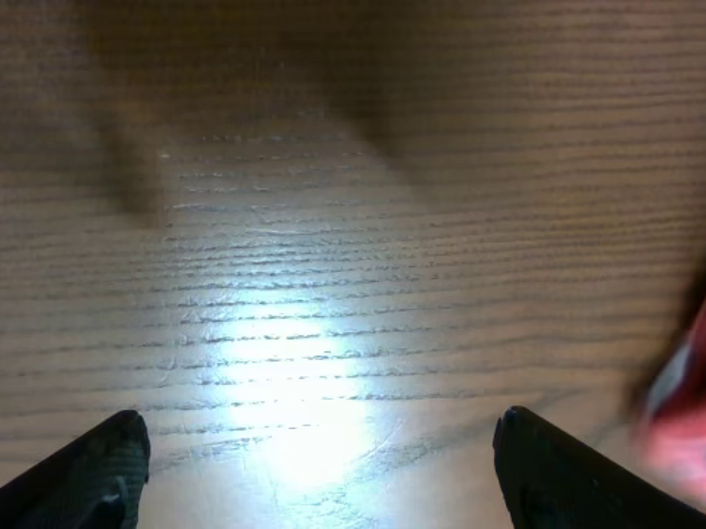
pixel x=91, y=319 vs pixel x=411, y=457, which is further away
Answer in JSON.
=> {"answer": "pixel x=411, y=457"}
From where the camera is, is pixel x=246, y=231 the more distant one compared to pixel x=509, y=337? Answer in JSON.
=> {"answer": false}
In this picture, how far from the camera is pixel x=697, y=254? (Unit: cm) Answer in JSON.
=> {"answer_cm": 17.6}
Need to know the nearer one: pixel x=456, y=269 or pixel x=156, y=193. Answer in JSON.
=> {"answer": "pixel x=156, y=193"}
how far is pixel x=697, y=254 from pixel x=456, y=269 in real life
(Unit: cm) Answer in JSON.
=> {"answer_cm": 9.1}
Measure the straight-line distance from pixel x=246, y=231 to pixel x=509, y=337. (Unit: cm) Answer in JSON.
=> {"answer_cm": 9.9}
